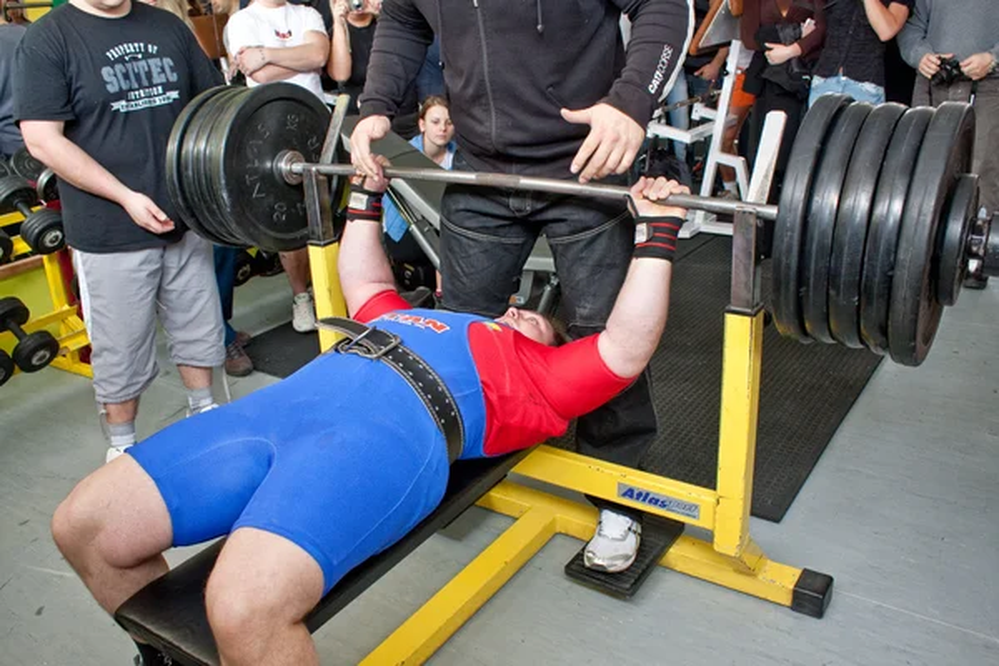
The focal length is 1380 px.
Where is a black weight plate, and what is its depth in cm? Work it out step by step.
Location: (924, 228)
Opposite edges: (901, 362), (951, 102)
Apparent span = √((951 - 901)² + (362 - 102)²) = 265 px
Physical span ≈ 47.9 cm
Depth = focal length × physical span / apparent span = 1380 × 47.9 / 265 = 249.4 cm
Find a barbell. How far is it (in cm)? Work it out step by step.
Location: (826, 217)
Opposite edges: (167, 157), (993, 237)
Apparent span = √((993 - 167)² + (237 - 157)²) = 830 px
Physical span ≈ 154.7 cm
Depth = focal length × physical span / apparent span = 1380 × 154.7 / 830 = 257.2 cm
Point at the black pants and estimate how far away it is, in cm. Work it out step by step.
Location: (581, 272)
Opposite edges: (458, 155), (655, 438)
Apparent span = √((655 - 458)² + (438 - 155)²) = 345 px
Physical span ≈ 77.2 cm
Depth = focal length × physical span / apparent span = 1380 × 77.2 / 345 = 308.8 cm
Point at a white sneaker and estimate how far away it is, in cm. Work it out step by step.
Location: (613, 543)
Opposite edges: (596, 570), (626, 516)
Apparent span = √((626 - 596)² + (570 - 516)²) = 62 px
Physical span ≈ 14.0 cm
Depth = focal length × physical span / apparent span = 1380 × 14.0 / 62 = 311.6 cm
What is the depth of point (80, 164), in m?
3.344
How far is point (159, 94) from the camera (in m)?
3.469
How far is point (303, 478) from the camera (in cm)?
254.1
